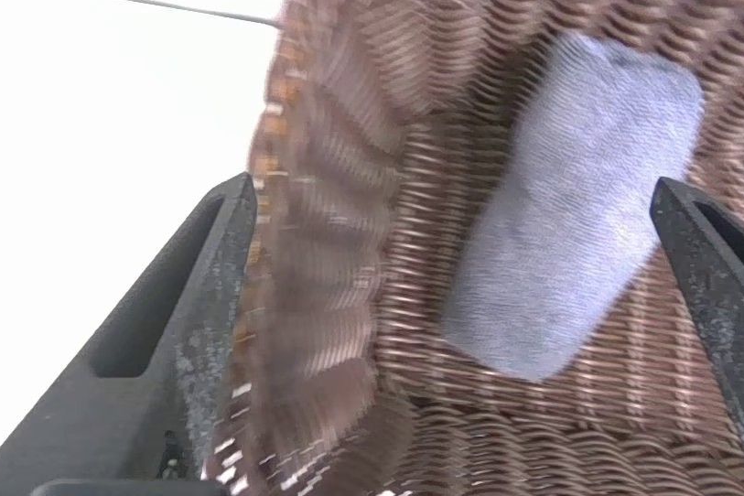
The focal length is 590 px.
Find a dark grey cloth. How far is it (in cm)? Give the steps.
Position in the image: (560, 245)
Opposite edges: (504, 372), (644, 54)
Apparent size = sqrt((644 - 504)^2 + (372 - 54)^2) = 347 px
Actual size: about 12.1 cm
Depth = focal length * actual size / apparent size = 590 * 12.1 / 347 = 20.6 cm
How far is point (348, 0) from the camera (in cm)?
18.6
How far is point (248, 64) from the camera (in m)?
0.293
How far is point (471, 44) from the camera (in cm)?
22.5
